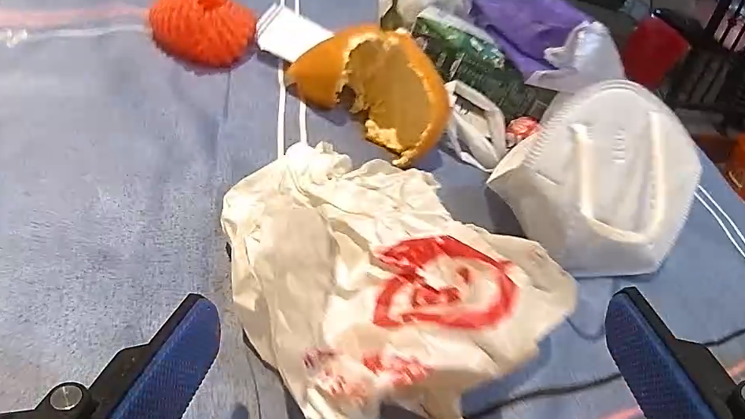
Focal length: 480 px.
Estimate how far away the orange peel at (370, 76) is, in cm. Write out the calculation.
Physical size ≈ 9.0 cm
Edges: (321, 42), (444, 129)
Size in pixels = √((444 − 321)² + (129 − 42)²) = 151 px
Depth = focal length × physical size ÷ size in pixels = 480 × 9.0 ÷ 151 = 28.6 cm
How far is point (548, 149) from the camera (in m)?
0.185
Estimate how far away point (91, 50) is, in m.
0.276
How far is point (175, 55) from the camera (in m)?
0.289
